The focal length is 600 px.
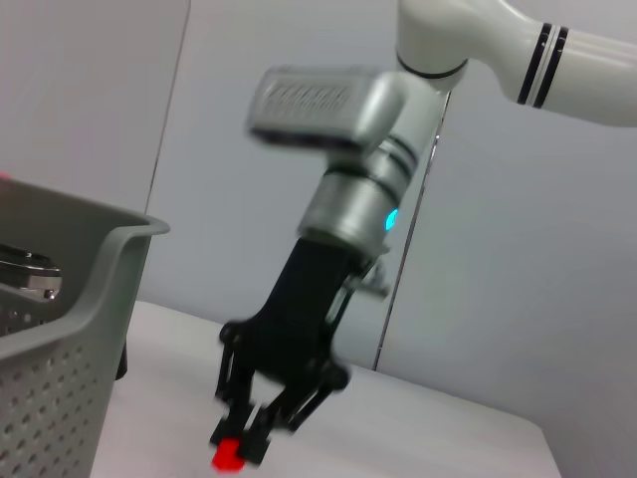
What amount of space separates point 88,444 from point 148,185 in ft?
2.140

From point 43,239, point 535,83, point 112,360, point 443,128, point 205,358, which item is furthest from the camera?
point 443,128

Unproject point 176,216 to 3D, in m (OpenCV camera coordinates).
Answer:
(-0.203, -0.040, 0.909)

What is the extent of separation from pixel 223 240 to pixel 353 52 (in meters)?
0.326

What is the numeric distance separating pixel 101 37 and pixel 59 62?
0.078 metres

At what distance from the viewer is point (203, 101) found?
0.892 metres

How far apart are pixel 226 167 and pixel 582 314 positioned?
528mm

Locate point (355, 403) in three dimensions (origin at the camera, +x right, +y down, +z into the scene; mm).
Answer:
(50, 184, 695)

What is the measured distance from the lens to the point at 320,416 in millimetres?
632

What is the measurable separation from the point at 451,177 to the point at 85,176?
21.32 inches

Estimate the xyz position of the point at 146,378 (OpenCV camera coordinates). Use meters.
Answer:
(-0.168, 0.139, 0.620)

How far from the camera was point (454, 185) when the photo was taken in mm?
824

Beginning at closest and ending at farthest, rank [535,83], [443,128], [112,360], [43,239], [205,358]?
[112,360]
[43,239]
[535,83]
[205,358]
[443,128]

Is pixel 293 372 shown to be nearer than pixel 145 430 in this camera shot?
Yes

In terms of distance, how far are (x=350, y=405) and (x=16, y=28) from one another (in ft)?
2.476

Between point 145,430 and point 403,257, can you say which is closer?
point 145,430

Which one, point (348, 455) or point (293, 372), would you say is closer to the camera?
point (293, 372)

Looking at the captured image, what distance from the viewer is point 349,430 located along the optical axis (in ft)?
2.018

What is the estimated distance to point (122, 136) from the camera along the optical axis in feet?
2.971

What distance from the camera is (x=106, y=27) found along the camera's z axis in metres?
0.897

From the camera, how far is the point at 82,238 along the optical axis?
338 millimetres

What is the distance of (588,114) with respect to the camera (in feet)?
1.541

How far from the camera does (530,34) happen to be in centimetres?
45.6
